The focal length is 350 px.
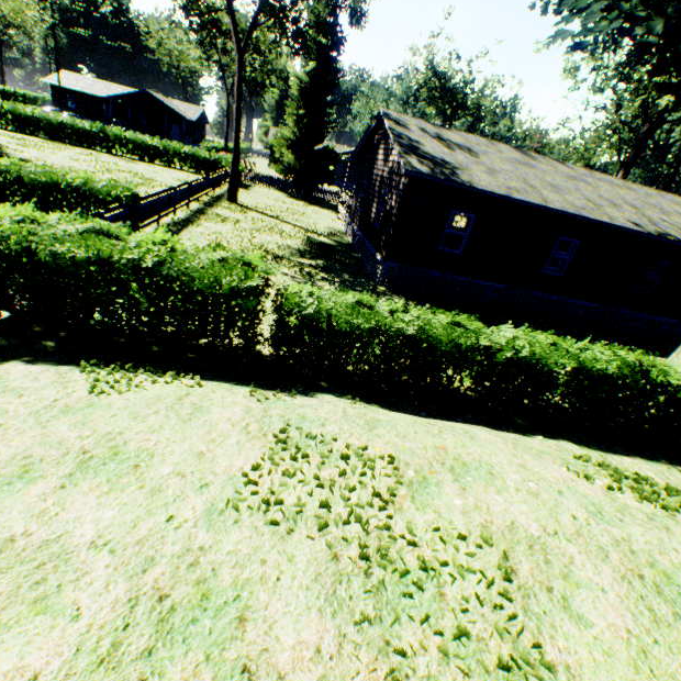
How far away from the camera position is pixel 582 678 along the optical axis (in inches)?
93.2

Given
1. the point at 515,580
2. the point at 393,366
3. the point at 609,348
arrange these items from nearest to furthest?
the point at 515,580
the point at 393,366
the point at 609,348

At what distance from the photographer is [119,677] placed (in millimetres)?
2055

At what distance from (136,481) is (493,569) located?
336 centimetres

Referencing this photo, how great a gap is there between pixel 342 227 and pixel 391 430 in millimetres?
22316

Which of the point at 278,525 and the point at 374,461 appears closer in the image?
the point at 278,525

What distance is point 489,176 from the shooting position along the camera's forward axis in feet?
43.6

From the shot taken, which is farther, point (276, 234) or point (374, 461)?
point (276, 234)

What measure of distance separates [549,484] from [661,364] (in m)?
6.29

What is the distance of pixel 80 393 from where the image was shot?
199 inches

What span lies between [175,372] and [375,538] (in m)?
4.32

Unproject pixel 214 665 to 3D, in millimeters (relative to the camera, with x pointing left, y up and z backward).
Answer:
(765, -1971, -2158)

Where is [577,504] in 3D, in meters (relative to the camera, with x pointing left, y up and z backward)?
(-2.68, -1.85, -4.01)

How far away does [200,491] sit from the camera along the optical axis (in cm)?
335

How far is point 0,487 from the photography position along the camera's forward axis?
3.13 meters

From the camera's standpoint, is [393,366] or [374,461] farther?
[393,366]

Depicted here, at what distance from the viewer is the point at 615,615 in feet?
9.28

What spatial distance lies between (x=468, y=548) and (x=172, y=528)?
256cm

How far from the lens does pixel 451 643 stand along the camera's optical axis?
2.45 metres

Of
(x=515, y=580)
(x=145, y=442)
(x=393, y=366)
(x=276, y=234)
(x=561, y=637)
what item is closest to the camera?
(x=561, y=637)

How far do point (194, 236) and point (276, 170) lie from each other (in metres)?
23.3

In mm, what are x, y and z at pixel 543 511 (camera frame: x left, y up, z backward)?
(-2157, -1811, -3767)

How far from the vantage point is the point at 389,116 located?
1538 cm
